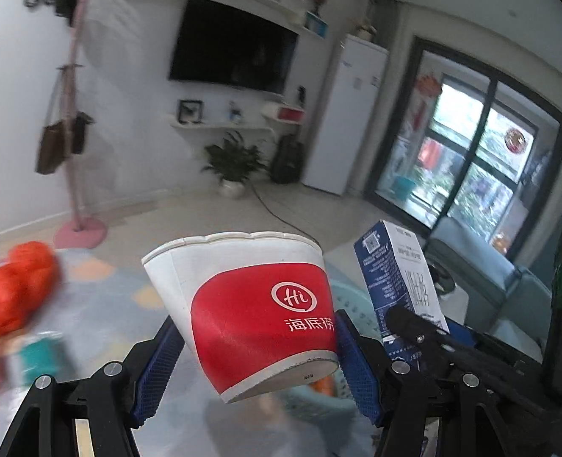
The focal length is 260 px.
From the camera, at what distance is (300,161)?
9.031 ft

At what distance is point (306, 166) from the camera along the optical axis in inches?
107.03

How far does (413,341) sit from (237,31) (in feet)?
6.66

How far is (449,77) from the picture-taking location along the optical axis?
2.80 metres

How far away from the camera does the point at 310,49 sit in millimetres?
2089

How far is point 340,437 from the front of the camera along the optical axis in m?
0.20

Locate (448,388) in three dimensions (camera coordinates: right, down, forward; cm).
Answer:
(6.0, 5.3, 6.4)

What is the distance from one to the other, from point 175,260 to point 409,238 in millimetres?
192

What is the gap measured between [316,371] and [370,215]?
283.5 centimetres

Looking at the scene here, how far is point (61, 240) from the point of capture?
3.786 feet

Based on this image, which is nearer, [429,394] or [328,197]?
[429,394]

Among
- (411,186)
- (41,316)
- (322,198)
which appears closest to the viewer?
(41,316)

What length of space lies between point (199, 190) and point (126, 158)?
28.35 inches

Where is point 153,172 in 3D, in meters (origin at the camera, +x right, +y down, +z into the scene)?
(-0.918, -0.428, 1.722)

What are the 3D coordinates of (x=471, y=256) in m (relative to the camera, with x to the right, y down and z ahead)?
(1.336, 0.160, 1.459)

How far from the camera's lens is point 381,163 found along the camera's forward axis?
2.94 metres

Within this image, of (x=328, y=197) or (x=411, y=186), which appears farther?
(x=411, y=186)

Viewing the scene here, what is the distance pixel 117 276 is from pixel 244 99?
2.03 meters

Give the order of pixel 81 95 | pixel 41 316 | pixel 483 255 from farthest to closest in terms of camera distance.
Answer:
1. pixel 483 255
2. pixel 81 95
3. pixel 41 316

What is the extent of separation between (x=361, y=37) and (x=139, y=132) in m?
2.27

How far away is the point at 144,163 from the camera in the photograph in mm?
1629

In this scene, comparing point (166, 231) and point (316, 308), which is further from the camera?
point (166, 231)

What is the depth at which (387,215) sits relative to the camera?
2.92 m
